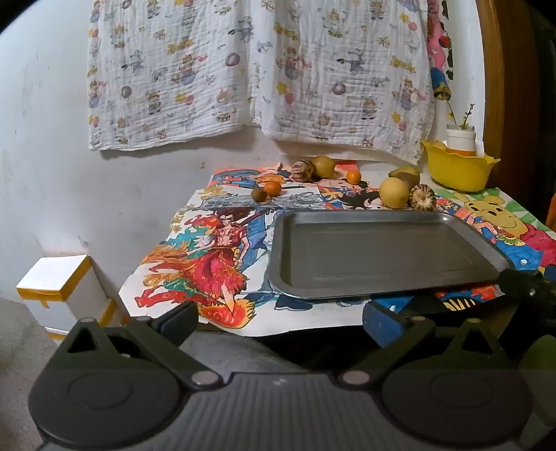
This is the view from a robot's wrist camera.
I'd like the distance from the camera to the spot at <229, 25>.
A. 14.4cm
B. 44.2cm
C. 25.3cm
B.
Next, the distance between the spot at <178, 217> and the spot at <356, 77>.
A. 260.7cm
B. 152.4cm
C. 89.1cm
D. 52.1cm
D.
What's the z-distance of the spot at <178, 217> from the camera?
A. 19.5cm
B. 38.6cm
B.
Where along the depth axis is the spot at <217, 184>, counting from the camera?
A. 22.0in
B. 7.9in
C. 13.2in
A.
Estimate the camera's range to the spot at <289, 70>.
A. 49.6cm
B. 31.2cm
A.
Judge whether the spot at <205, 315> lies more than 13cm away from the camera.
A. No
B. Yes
B.
